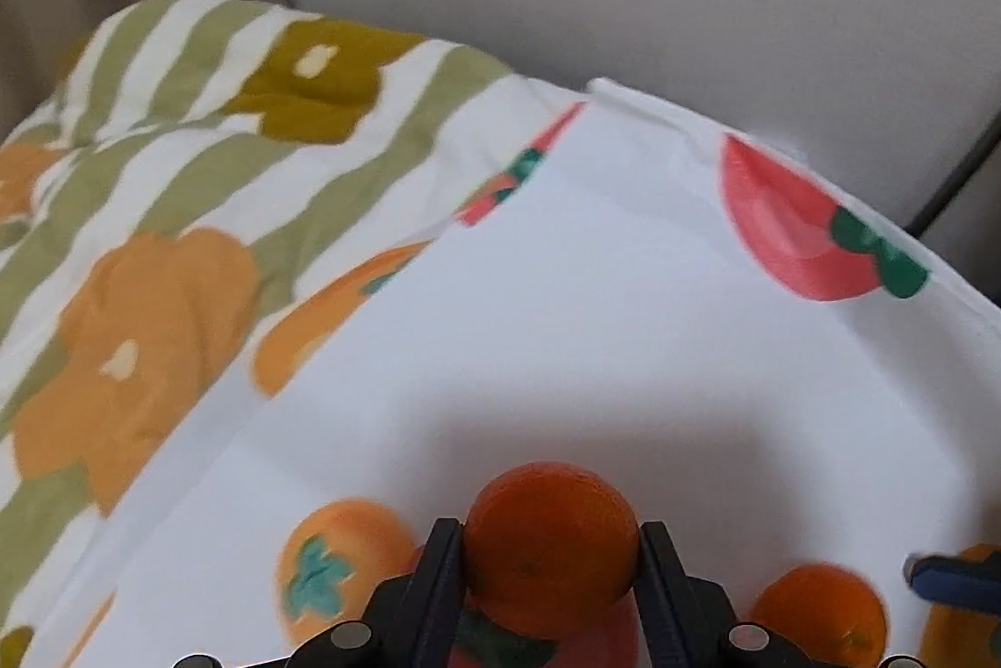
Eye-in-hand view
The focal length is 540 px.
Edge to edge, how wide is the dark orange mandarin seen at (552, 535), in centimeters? 4 centimeters.
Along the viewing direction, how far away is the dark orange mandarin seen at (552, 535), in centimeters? 10 centimeters.
